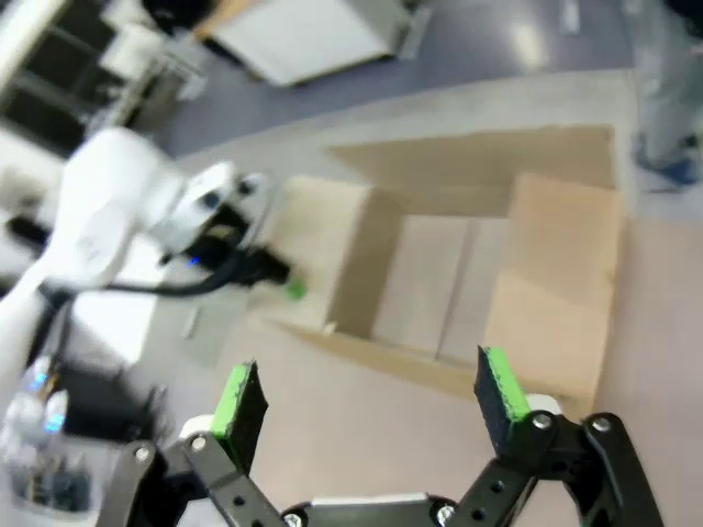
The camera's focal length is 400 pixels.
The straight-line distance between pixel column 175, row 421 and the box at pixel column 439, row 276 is 8 feet.
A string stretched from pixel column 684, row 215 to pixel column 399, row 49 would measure 6 feet.
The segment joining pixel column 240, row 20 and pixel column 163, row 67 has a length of 10 feet.
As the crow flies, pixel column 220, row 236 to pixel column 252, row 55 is 8 feet.
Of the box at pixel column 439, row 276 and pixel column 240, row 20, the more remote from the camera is pixel column 240, row 20.
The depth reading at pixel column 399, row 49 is 7 feet.
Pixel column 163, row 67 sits 14 feet from the camera.
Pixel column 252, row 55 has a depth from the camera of 8 feet.
